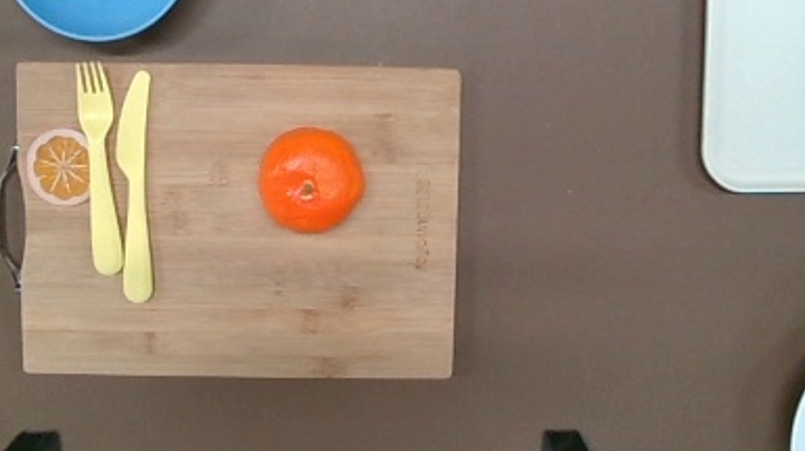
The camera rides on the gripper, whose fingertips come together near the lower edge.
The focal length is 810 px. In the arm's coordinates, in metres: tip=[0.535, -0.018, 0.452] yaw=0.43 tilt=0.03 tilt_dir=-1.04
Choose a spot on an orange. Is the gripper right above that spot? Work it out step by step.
Orange: at (310, 165)
Going straight down, the gripper lands at: (339, 164)
Error right in the picture ≈ -0.020 m
Error up in the picture ≈ 0.000 m
Picture right, in the arm's axes = (cos(yaw), sin(yaw)) = (cos(0.43), sin(0.43)) = (0.909, 0.417)
Picture up, in the arm's axes = (-sin(yaw), cos(yaw)) = (-0.417, 0.909)
Move = error right × picture right + error up × picture up = -0.020 × (0.909, 0.417) + 0.000 × (-0.417, 0.909) = (-0.018, -0.008) m
Target = tip + move = (0.535, -0.018) + (-0.018, -0.008) = (0.517, -0.026) m
Length of the move = √((-0.018)² + (-0.008)²) = 0.01970 m
Lined up (within 0.02 m)? 0.01970 < 0.02, so yes
